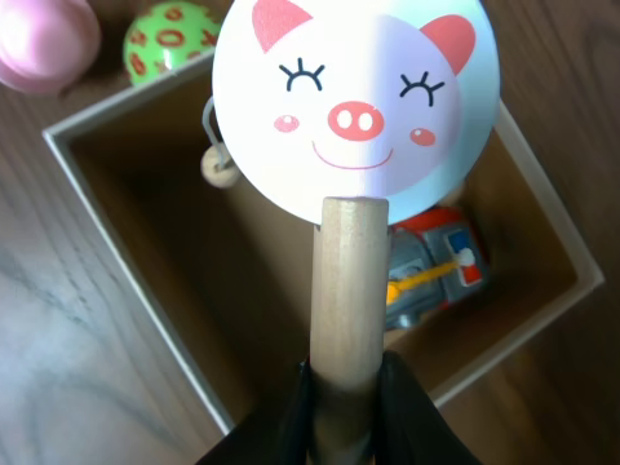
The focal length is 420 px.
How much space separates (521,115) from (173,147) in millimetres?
256

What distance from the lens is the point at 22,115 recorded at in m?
0.273

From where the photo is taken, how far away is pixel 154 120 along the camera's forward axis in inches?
8.55

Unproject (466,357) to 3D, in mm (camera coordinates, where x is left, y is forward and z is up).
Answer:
(-78, 202, -62)

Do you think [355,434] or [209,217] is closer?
[355,434]

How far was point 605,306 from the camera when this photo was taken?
1.017 feet

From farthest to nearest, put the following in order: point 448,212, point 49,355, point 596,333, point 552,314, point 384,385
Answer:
point 596,333
point 49,355
point 448,212
point 552,314
point 384,385

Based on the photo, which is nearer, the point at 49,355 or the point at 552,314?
the point at 552,314

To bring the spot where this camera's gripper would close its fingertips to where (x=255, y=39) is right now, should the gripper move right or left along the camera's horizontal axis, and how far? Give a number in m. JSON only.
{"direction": "left", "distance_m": 0.018}

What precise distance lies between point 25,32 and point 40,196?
3.73 inches

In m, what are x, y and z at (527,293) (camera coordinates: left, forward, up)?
(-0.123, 0.228, -0.035)

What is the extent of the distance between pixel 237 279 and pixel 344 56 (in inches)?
8.47

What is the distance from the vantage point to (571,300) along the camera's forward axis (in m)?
0.200

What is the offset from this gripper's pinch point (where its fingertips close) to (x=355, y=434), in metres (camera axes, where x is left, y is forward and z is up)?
(-0.002, -0.013, -0.005)

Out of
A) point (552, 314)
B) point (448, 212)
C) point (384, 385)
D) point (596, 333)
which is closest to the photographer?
point (384, 385)

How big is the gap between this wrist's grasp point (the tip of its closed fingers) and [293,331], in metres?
0.187

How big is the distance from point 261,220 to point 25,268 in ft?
0.476

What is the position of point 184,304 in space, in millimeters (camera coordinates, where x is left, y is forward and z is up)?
(69, 237, -40)

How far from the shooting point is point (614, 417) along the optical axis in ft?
0.995

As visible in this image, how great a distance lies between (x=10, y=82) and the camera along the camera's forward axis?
0.232 m

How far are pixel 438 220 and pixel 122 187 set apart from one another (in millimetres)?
185

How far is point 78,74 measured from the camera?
0.858 feet

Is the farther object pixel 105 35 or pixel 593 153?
pixel 593 153

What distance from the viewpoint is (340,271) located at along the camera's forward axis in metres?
0.083

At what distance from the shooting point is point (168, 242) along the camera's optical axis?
10.79 inches

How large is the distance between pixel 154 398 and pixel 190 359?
4.35 inches

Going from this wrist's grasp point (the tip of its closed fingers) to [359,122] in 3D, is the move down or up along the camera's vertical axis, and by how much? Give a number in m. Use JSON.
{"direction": "up", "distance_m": 0.056}
